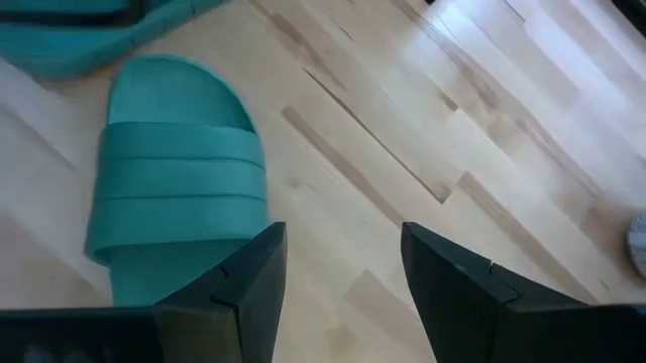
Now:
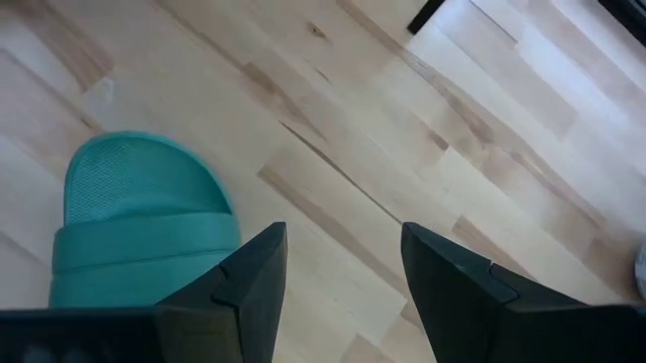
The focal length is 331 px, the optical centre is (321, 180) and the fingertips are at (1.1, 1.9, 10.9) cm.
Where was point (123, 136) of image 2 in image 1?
[163, 58]
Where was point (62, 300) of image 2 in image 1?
[107, 186]
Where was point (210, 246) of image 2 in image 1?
[236, 156]
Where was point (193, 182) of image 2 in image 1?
[223, 105]
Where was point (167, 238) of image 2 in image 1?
[199, 143]
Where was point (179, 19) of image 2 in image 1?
out of view
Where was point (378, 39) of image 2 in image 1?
[398, 6]
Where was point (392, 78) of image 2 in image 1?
[408, 42]
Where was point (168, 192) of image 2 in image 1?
[200, 111]
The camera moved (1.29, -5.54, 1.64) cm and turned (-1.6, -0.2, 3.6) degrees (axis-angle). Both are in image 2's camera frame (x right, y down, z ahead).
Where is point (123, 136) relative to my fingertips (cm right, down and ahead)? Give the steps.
Match in image 1: (163, 58)
Lens distortion: small
Without the rotation = (163, 58) rotated by (1.6, 0.2, -3.6) degrees = (155, 58)
Parallax in y = 58 - 136 = -78 px
Pixels from centre = 58 - 180 = -122 px
Depth = (focal length * move down - pixels from centre * move ahead) / parallax = (331 * (-5.54) - (-122) * 1.64) / (-78) = (-1833.74 - (-200.08)) / (-78) = -1633.66 / (-78) = 20.9 cm
Right of the camera = (x - centre x) * depth / focal length = (123 - 321) * 20.9 / 331 = -12.5 cm
Down from the camera = (y - centre y) * depth / focal length = (136 - 180) * 20.9 / 331 = -2.8 cm
From the fingertips = (right, down, depth) - fingertips = (-12.5, -2.8, 20.9) - (1.1, 1.9, 10.9) = (-13.6, -4.7, 10.0) cm
Between the fingers? no
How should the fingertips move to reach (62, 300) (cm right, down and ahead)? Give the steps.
Match in image 1: (107, 186)
Lens distortion: small
Without the rotation = (107, 186) rotated by (1.6, 0.2, -3.6) degrees = (109, 190)
Parallax in y = 190 - 300 = -110 px
Pixels from centre = 190 - 180 = 10 px
Depth = (focal length * move down - pixels from centre * move ahead) / parallax = (331 * (-5.54) - 10 * 1.64) / (-110) = (-1833.74 - 16.4) / (-110) = -1850.14 / (-110) = 16.8 cm
Right of the camera: about -13.4 cm
Down from the camera: about 6.2 cm
From the fingertips = (right, down, depth) - fingertips = (-13.4, 6.2, 16.8) - (1.1, 1.9, 10.9) = (-14.5, 4.3, 5.9) cm
Between the fingers? no
